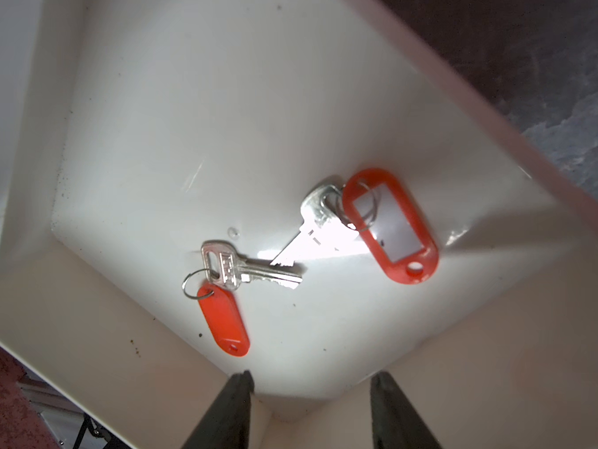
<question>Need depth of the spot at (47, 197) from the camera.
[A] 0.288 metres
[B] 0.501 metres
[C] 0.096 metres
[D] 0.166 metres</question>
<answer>[D] 0.166 metres</answer>
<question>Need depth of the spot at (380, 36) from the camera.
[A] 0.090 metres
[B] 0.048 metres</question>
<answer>[A] 0.090 metres</answer>
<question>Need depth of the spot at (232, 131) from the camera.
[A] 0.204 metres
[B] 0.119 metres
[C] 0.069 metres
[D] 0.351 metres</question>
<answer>[B] 0.119 metres</answer>
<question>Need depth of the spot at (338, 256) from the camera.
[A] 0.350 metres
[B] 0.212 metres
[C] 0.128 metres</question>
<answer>[C] 0.128 metres</answer>
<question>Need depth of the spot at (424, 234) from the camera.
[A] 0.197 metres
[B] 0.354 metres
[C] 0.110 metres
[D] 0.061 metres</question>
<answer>[C] 0.110 metres</answer>
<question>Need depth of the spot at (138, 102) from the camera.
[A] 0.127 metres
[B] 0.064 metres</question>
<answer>[A] 0.127 metres</answer>
